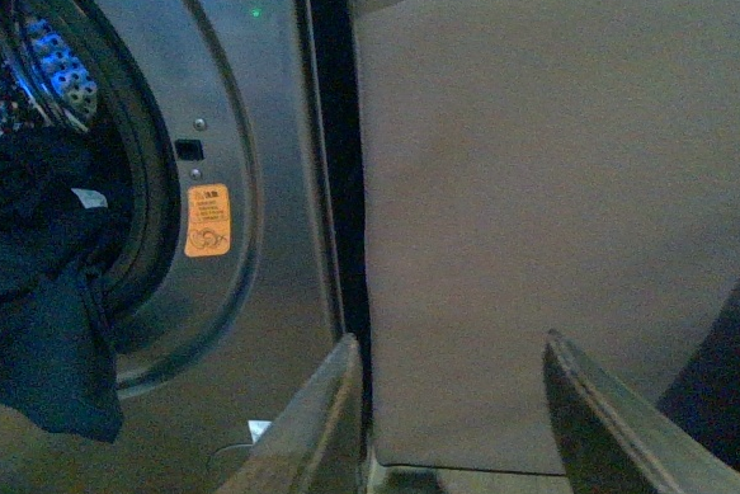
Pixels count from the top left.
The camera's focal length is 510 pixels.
I'm trying to aim at the washing machine near (179,18) — tell me the sideways and up/down shift. I need it in millimeters.
138 mm left, 30 mm up
How much lateral travel brings the tool tip in line with the dark garment near (52,244) (millimeters)?
285 mm left
If I'm looking through this camera, how far away is the washing machine near (179,18) (millimeters)?
296 mm
